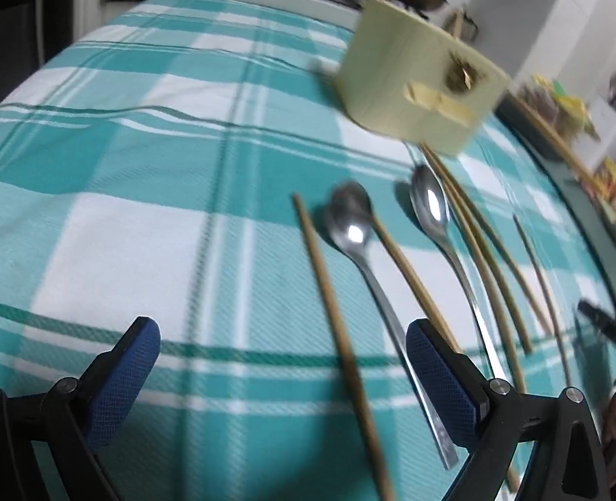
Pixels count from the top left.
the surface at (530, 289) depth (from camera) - 230 millimetres
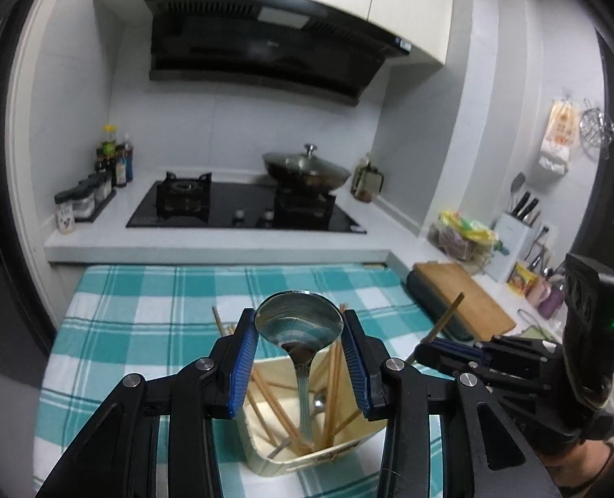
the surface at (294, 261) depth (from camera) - 667 millimetres
